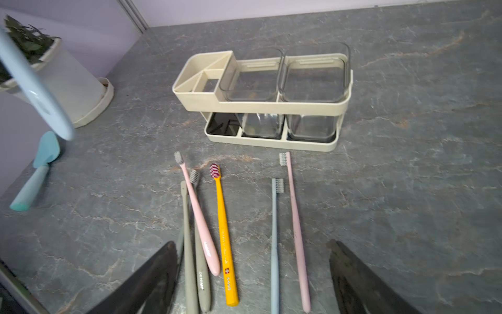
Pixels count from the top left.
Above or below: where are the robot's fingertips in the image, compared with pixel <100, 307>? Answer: above
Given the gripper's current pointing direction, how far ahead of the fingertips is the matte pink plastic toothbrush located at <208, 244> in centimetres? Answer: 10
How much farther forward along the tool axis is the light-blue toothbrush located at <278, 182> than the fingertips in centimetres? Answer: 15
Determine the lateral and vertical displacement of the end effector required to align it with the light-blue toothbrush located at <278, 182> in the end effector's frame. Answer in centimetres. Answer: right by 4; down by 7
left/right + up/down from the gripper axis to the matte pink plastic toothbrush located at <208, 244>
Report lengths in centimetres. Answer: left by 6; down by 13
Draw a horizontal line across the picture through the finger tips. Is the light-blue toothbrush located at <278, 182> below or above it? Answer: above
